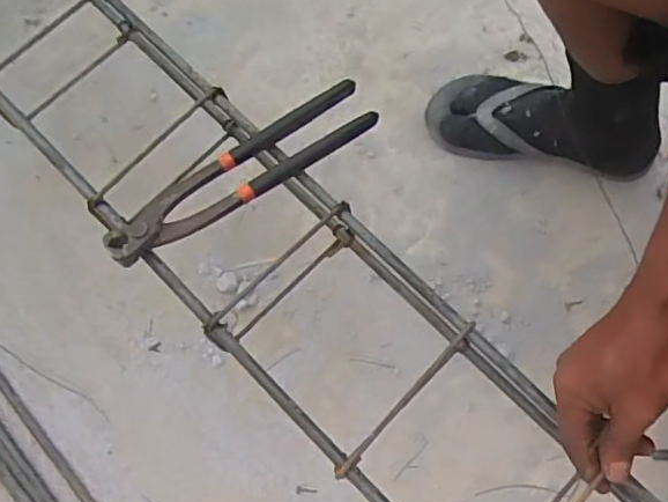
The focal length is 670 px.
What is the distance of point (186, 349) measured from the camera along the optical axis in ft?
2.35

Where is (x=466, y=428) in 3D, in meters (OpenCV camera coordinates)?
(0.135, 0.180, 0.666)

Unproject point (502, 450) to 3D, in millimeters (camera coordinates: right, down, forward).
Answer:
(170, 202, 660)

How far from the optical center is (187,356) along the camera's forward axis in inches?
28.05

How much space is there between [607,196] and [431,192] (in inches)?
7.92

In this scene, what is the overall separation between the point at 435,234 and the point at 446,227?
0.02 meters

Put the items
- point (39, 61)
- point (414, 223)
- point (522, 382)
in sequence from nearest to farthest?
point (522, 382)
point (414, 223)
point (39, 61)

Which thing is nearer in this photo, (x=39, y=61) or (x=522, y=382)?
(x=522, y=382)

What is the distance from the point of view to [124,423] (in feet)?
2.27

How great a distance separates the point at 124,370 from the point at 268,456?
177 mm

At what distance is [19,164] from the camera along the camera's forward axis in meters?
0.79

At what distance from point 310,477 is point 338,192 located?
0.998 feet

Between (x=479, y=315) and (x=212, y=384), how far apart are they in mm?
289

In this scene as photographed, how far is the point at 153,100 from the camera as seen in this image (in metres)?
0.82

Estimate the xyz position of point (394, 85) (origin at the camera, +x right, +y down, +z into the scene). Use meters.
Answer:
(0.074, -0.201, 0.805)

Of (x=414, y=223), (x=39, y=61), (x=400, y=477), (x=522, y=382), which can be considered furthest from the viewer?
(x=39, y=61)

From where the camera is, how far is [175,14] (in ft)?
2.80

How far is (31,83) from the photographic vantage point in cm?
84.3

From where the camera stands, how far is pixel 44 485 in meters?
0.68

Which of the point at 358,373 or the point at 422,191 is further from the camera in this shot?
the point at 422,191

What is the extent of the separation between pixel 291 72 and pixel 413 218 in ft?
0.77

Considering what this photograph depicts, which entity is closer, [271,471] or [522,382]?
[522,382]

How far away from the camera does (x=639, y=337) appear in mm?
385
